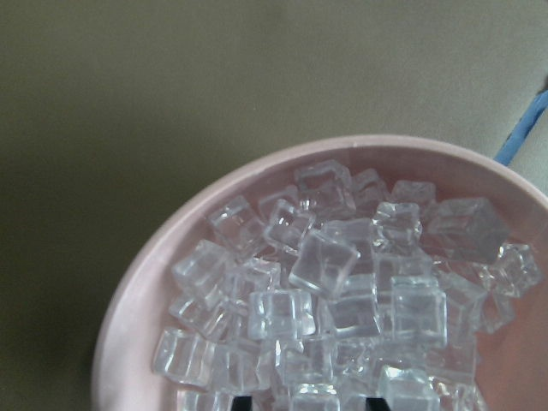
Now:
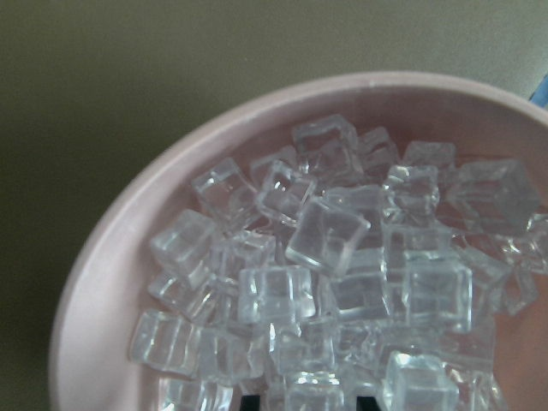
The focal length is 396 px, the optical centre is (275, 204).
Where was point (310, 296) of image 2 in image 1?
[310, 316]
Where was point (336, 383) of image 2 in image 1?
[334, 393]
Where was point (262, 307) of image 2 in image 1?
[269, 326]
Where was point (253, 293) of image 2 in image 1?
[261, 313]
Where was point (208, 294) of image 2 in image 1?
[221, 314]
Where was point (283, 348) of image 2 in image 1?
[288, 363]
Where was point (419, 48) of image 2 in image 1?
[406, 96]
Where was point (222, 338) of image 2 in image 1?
[233, 354]
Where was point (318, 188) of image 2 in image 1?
[317, 222]
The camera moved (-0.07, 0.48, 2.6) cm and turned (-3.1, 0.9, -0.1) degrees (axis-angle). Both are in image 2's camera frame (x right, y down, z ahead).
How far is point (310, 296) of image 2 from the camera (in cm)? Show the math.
Same point in image 1: (310, 316)
Lens distortion: small
Corrected for the turn = (310, 316) rotated by (3.1, -0.9, 0.1) degrees = (303, 293)
Parallax in x = 303 − 310 = -7 px, too small to triangulate
Depth ≈ 15.6 cm
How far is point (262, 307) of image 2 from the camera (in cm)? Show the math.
Same point in image 1: (269, 326)
Lens distortion: small
Corrected for the turn = (269, 326) rotated by (3.1, -0.9, 0.1) degrees = (263, 303)
Parallax in y = 303 − 307 = -4 px, too small to triangulate
Depth ≈ 14.8 cm
